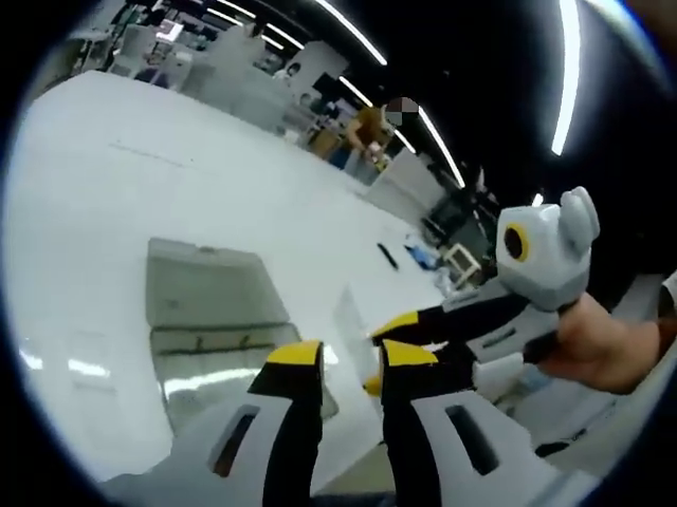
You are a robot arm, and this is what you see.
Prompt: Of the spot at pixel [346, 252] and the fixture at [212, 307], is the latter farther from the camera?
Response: no

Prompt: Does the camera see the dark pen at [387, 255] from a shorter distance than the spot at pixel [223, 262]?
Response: no

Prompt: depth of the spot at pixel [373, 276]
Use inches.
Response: around 23.2 in

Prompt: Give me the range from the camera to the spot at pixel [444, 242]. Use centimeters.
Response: around 209.4 cm

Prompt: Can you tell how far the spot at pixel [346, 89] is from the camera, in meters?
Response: around 3.780 m

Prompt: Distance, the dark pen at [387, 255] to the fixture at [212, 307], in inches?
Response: around 24.5 in

